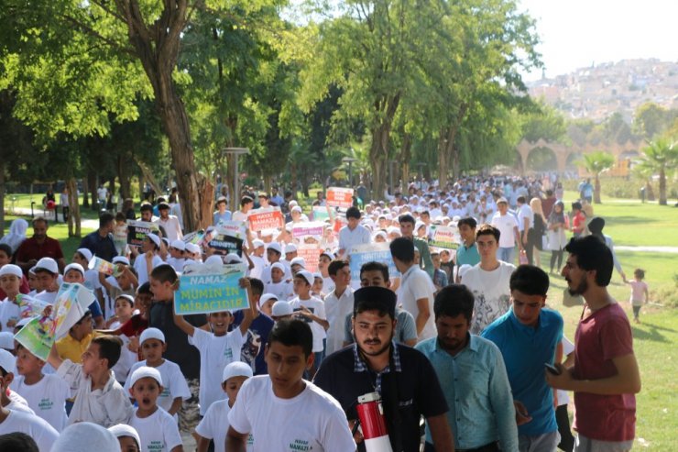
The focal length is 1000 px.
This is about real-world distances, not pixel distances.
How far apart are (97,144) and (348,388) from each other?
33933 mm

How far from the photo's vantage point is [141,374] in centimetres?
642

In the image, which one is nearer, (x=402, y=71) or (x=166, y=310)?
(x=166, y=310)

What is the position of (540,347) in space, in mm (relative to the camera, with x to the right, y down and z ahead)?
(1172, 710, 5801)

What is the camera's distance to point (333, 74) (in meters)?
37.1

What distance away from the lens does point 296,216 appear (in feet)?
57.7

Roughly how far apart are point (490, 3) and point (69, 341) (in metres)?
51.0

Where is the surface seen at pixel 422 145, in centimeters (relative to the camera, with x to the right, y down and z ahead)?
(593, -571, 7044)

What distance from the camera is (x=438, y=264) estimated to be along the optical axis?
46.1 ft

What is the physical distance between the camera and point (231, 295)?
8188 millimetres

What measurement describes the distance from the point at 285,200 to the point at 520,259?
2161 centimetres

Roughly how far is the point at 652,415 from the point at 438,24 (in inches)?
1257

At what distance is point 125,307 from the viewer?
354 inches

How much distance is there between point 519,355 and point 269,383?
1.99 metres

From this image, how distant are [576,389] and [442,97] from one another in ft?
121

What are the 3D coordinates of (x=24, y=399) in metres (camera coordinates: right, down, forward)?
(-1.88, 1.03, 5.95)

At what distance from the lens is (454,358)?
199 inches

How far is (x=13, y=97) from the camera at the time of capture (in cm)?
2886

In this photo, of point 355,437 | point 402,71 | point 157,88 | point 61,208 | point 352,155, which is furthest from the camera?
point 352,155

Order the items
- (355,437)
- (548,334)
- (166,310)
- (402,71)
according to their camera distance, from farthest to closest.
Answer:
(402,71), (166,310), (548,334), (355,437)

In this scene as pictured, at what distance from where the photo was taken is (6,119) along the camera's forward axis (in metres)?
28.8

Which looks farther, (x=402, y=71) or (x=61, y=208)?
(x=61, y=208)

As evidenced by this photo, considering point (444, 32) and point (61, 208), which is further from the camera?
point (61, 208)
